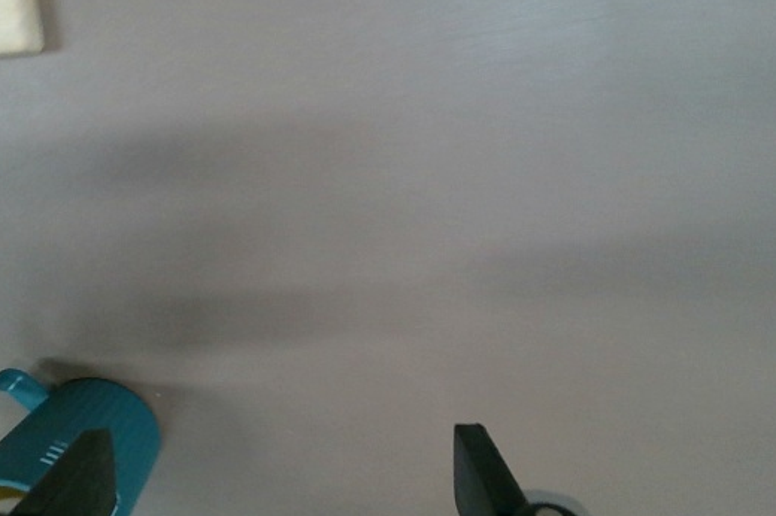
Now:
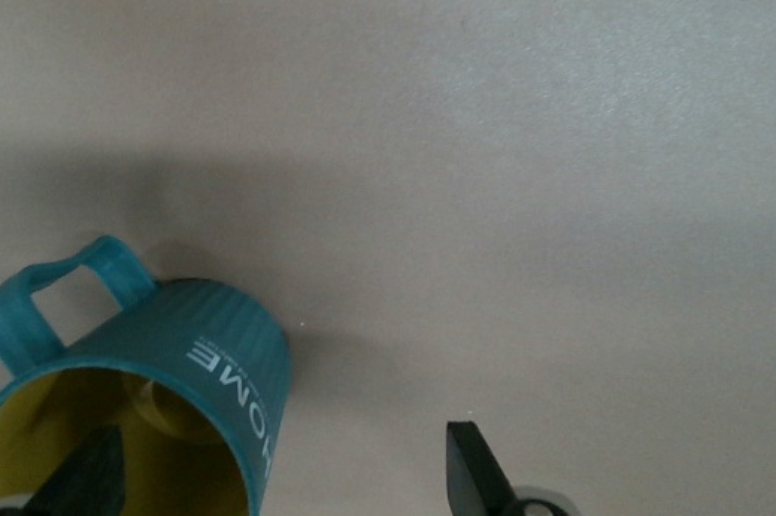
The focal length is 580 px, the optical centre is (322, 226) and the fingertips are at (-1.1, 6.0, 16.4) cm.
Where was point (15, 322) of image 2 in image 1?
out of view
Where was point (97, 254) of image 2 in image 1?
[0, 381]
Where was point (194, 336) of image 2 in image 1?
[52, 441]
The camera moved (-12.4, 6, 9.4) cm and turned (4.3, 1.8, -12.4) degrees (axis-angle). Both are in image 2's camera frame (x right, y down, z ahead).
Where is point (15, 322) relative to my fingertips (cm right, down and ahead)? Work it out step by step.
Same point in image 1: out of view, so can't triangulate
Depth by eye ≈ 15.5 cm
Right of the camera = (x − centre x) × depth / focal length = (15 − 322) × 15.5 / 580 = -8.2 cm
Down from the camera = (y − centre y) × depth / focal length = (322 − 226) × 15.5 / 580 = 2.6 cm
Offset = (right, down, depth) − fingertips = (-8.2, 2.6, 15.5) − (-1.1, 6.0, 16.4) = (-7.1, -3.4, -0.9) cm
Would closing now pinch that exact spot? no
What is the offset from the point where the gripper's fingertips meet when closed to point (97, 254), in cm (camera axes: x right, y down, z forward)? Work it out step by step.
Same point in image 1: (0, 381)
Lens distortion: small
Corrected for the turn = (0, 381) rotated by (-4.3, -1.8, 12.4) degrees = (-62, 353)
Shift in x = -62 − 97 = -159 px
Pixels from centre = -62 − 322 = -384 px
Depth = (focal length × move right − pixels from centre × move ahead) / shift = (580 × (-12.4) − (-384) × 9.4) / (-159) = (-7192 − (-3609.6)) / (-159) = -3582.4 / (-159) = 22.5 cm
Right of the camera = (x − centre x) × depth / focal length = (97 − 322) × 22.5 / 580 = -8.7 cm
Down from the camera = (y − centre y) × depth / focal length = (254 − 226) × 22.5 / 580 = 1.1 cm
Offset = (right, down, depth) − fingertips = (-8.7, 1.1, 22.5) − (-1.1, 6.0, 16.4) = (-7.6, -4.9, 6.1) cm
Would closing now pinch that exact spot? no
